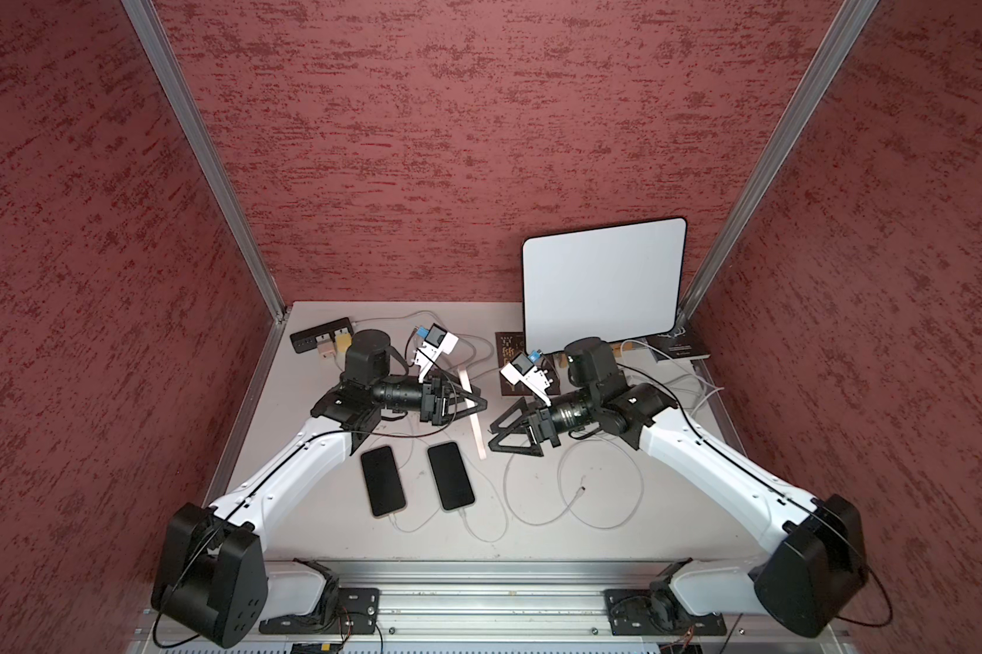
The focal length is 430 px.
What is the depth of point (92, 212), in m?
0.641
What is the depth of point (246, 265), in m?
1.108
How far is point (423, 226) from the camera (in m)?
1.056
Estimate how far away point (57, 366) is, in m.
0.585
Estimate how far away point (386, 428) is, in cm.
99.5
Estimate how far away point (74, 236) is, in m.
0.612
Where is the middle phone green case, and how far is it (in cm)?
(449, 470), 91.5 cm
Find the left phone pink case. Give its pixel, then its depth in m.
(380, 468), 0.928 m
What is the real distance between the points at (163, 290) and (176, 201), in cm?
18.4
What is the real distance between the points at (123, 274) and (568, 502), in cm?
91.3
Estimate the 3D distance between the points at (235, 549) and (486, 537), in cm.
54.0
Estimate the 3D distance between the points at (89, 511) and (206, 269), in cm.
51.4
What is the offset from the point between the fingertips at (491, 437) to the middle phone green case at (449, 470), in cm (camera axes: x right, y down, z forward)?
-7.3, 12.0, 23.3
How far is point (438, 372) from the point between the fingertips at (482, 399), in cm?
8.7
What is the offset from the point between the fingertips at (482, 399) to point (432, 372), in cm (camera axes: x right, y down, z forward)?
-8.1, -4.4, 0.7
